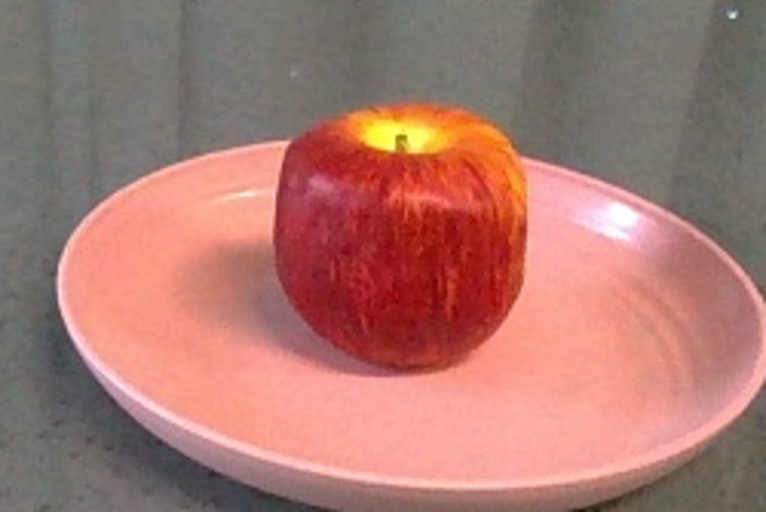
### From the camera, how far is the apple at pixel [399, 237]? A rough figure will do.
about 31 cm

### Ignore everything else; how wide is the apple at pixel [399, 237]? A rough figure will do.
about 7 cm

